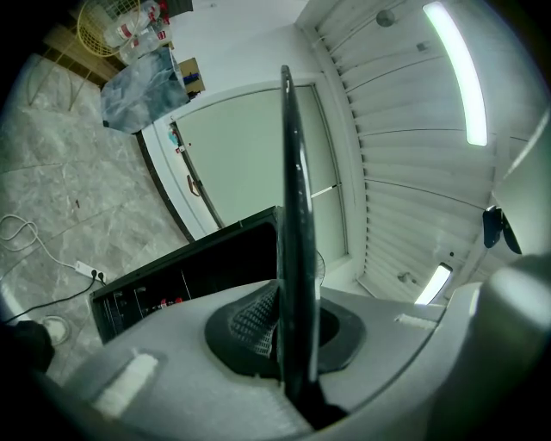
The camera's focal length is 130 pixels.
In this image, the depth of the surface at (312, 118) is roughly 67.0 in.
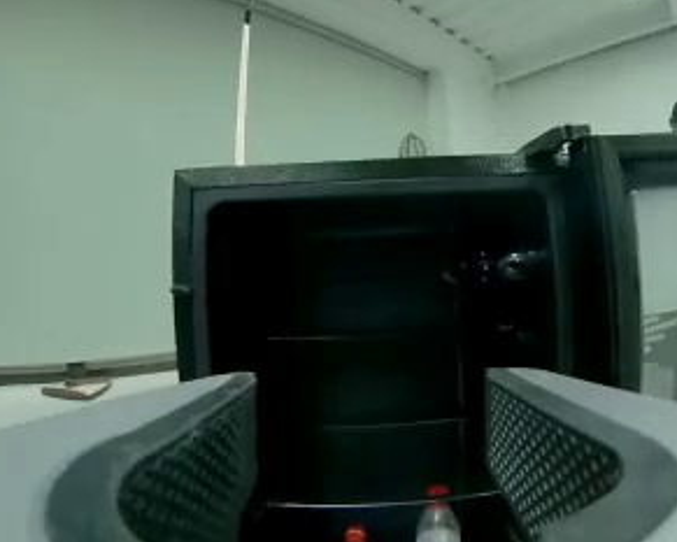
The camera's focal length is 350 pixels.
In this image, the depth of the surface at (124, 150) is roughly 59.6 in.
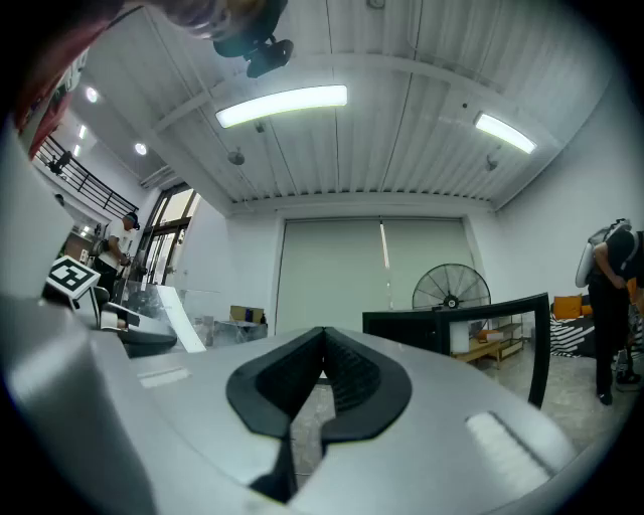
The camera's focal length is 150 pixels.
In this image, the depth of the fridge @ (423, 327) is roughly 21.2 in.
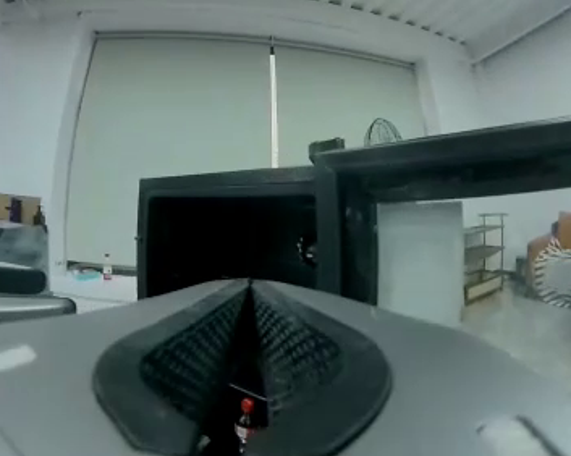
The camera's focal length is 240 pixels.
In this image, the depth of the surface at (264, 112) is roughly 76.1 in.
